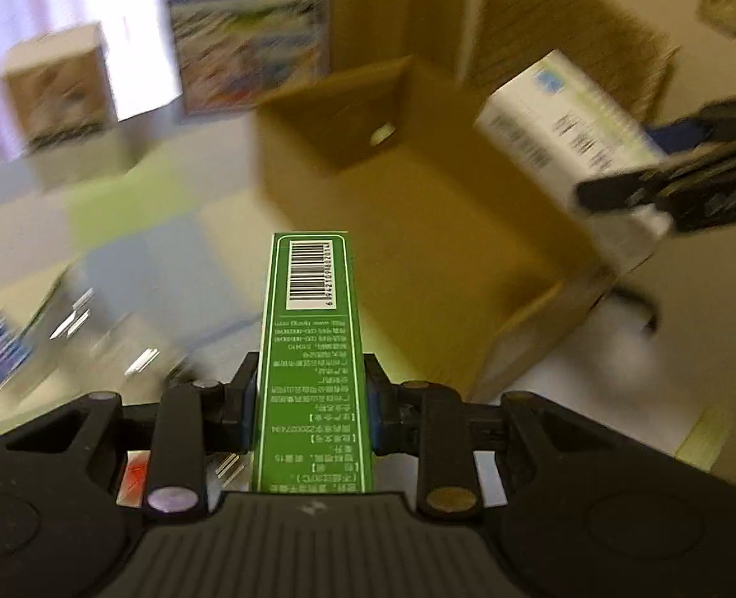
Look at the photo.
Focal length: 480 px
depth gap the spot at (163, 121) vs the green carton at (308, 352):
50 cm
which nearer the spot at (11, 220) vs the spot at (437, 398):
The spot at (437, 398)
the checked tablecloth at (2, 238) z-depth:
45 cm
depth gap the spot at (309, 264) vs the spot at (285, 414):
4 cm
